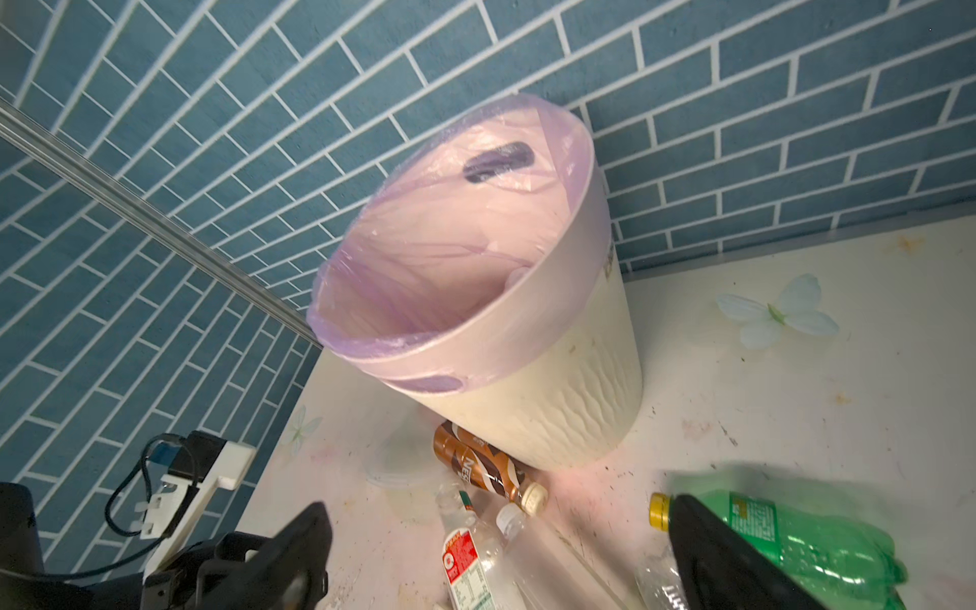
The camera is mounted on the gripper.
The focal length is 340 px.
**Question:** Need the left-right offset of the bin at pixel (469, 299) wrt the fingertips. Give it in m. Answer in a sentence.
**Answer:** With respect to the gripper tips, the lateral displacement of the bin at pixel (469, 299) is 0.032 metres left.

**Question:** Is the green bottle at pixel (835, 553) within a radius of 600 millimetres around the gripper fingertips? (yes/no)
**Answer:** Yes

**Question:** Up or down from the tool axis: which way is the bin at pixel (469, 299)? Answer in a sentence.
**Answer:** For pointing at the bin at pixel (469, 299), the required vertical shift in the gripper's frame is down.

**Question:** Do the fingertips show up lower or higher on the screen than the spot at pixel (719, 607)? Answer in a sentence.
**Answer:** In the shot, the fingertips appear higher than the spot at pixel (719, 607).

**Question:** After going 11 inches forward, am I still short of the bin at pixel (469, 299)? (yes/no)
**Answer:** Yes

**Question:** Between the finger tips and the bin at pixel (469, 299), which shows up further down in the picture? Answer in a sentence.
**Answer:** In the picture, the finger tips appear further down.

